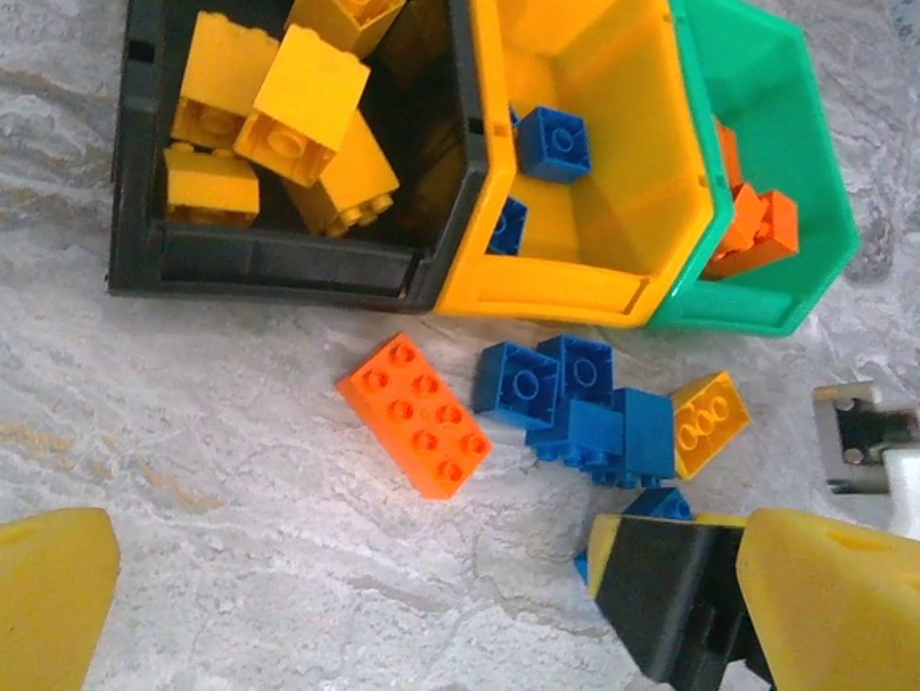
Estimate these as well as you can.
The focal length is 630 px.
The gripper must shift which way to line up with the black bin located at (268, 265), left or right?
My answer: left.
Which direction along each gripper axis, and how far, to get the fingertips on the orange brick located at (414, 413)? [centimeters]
In the gripper's frame, the offset from the fingertips to the orange brick located at (414, 413) is 0.4 centimeters left, 7.1 centimeters down and 13.6 centimeters forward.
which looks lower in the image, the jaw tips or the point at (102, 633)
In the image, the point at (102, 633) appears lower than the jaw tips.
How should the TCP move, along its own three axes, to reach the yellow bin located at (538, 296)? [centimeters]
Measured from the fingertips in the gripper's own frame, the yellow bin located at (538, 296) lies 4.9 centimeters right, 4.1 centimeters down and 18.1 centimeters forward.
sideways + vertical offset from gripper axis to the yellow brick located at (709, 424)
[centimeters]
It's 15.1 centimeters right and 12.5 centimeters down in the gripper's frame.
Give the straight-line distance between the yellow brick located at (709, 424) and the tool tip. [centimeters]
I'd put it at 28.3 centimeters.
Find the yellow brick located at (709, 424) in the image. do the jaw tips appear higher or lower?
In the image, the jaw tips appear lower than the yellow brick located at (709, 424).
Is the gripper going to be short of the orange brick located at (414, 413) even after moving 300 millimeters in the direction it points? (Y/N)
N
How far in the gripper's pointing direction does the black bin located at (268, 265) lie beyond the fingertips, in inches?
5.4 inches more.
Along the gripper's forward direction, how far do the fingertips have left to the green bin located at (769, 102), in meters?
0.327 meters forward.
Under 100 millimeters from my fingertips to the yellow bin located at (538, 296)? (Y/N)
N
